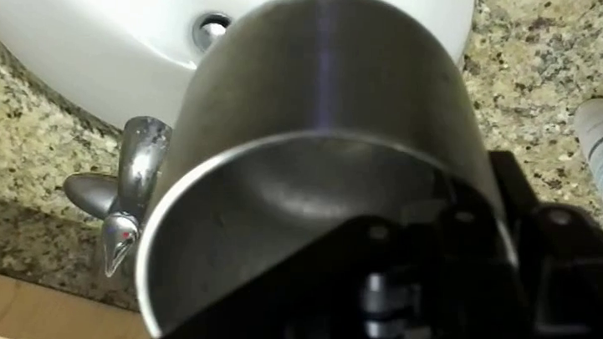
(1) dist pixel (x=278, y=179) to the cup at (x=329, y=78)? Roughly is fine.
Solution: 7 cm
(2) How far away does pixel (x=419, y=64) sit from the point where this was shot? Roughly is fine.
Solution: 16 cm
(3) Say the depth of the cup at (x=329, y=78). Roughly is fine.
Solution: 14 cm
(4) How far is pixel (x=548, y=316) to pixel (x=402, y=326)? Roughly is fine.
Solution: 3 cm
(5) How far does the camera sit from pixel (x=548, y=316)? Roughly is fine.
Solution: 11 cm
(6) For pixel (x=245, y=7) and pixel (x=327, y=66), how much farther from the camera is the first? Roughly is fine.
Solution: 33 cm
